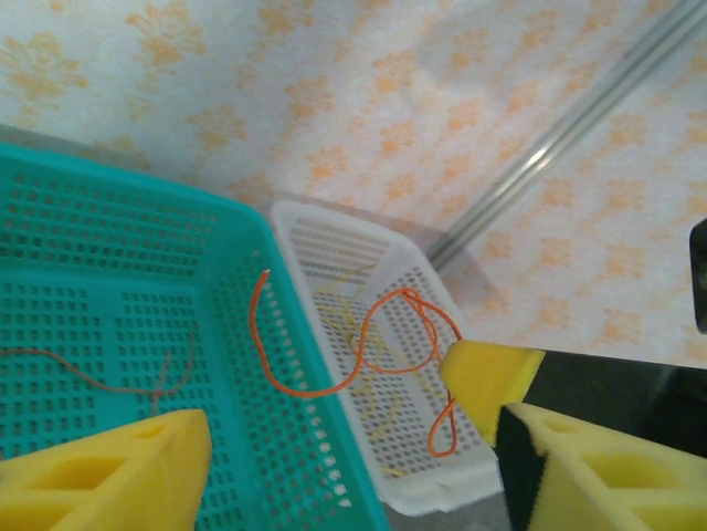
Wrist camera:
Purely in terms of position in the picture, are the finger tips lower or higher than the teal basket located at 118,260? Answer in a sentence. In the picture, the finger tips appear lower than the teal basket located at 118,260.
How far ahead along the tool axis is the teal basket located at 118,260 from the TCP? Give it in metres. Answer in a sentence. The along-axis distance from the fingertips to the teal basket located at 118,260 works out to 0.297m.
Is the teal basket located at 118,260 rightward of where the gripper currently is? no
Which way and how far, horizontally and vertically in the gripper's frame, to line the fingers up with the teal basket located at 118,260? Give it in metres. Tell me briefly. Move the gripper 0.222m left and 0.100m down.
